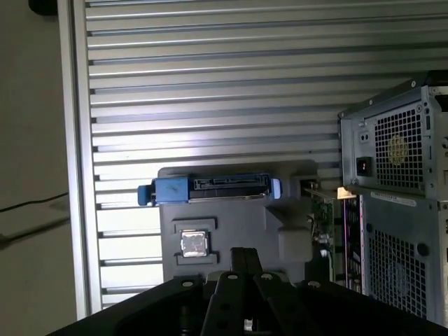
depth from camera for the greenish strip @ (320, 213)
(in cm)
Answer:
32.5
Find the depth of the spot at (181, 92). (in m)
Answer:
0.379
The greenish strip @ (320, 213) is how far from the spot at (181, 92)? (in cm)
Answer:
24.0
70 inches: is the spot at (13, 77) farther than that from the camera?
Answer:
Nope.
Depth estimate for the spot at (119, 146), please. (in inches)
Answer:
15.0
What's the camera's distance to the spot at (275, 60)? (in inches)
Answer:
14.9
